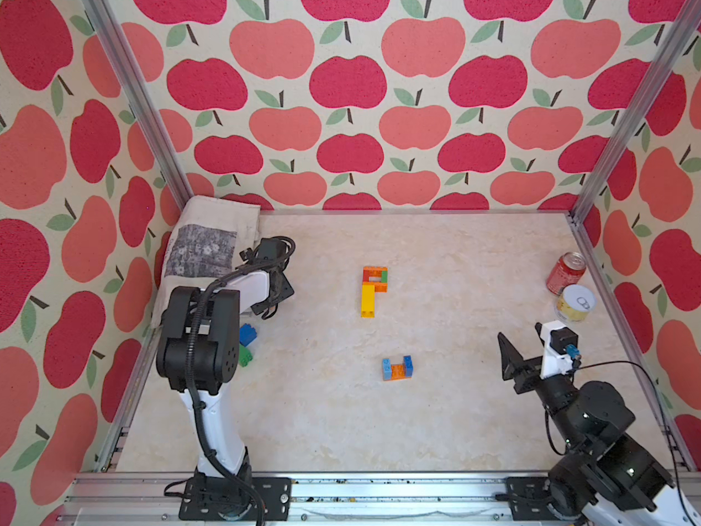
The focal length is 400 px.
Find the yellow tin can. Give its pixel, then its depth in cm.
(574, 303), 96.2 cm
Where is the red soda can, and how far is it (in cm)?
(569, 269), 96.5 cm
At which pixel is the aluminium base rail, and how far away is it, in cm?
(332, 521), 73.5 cm
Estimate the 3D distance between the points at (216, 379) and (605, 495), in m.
0.555
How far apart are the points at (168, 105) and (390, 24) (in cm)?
57.4
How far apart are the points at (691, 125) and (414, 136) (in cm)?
60.3
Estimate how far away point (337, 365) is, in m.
0.933
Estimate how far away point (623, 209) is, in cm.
106.4
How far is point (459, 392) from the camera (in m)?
0.888
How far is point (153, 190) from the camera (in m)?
1.083
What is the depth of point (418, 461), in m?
0.798
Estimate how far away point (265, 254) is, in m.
0.849
